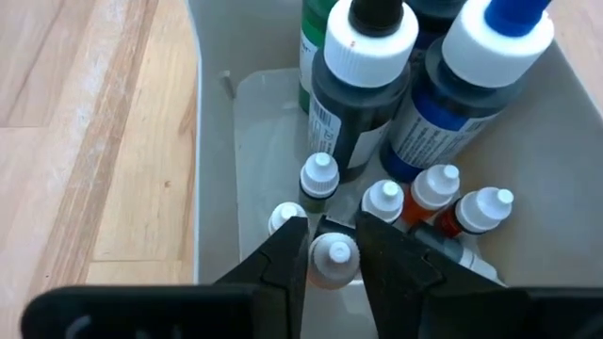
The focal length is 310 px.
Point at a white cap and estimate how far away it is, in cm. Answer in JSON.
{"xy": [363, 56], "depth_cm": 9.2}
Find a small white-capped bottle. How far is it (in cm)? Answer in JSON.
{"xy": [334, 267], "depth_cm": 8.9}
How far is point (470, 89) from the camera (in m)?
0.10
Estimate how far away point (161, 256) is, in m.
0.16
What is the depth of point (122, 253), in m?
0.16
